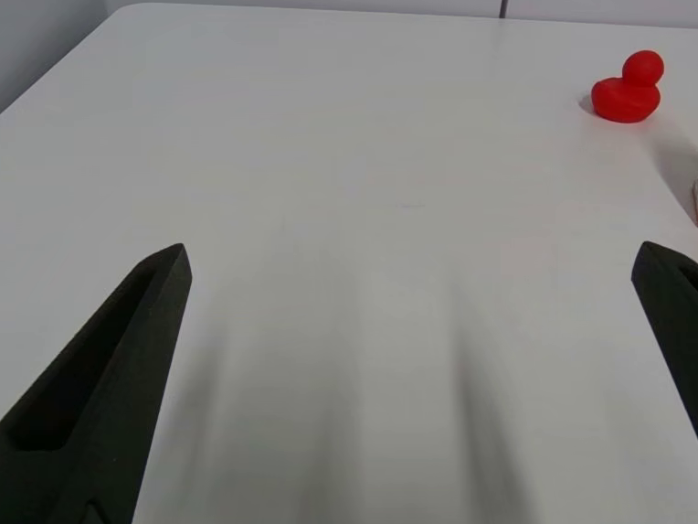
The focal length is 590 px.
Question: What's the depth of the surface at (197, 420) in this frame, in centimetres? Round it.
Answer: 22cm.

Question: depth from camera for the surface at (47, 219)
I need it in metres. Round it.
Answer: 0.31m.

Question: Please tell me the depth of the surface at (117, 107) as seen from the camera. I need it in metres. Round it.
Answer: 0.42m.

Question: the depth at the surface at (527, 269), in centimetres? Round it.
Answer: 29cm.

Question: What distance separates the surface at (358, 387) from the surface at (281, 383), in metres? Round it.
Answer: 0.03m.

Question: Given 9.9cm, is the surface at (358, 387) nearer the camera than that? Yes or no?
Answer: No.

